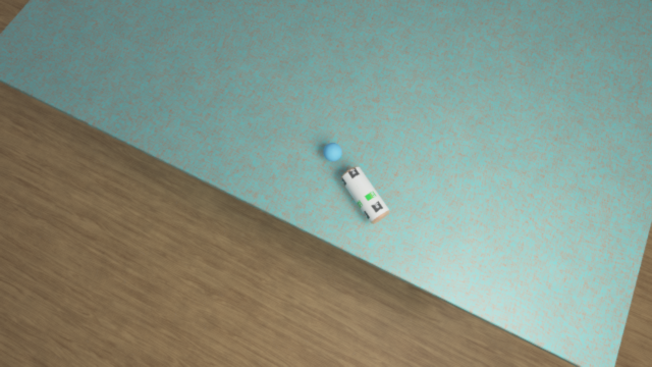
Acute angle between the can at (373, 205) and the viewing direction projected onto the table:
32°
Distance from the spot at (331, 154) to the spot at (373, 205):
160 millimeters
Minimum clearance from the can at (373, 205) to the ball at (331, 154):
43 millimeters
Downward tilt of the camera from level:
72°
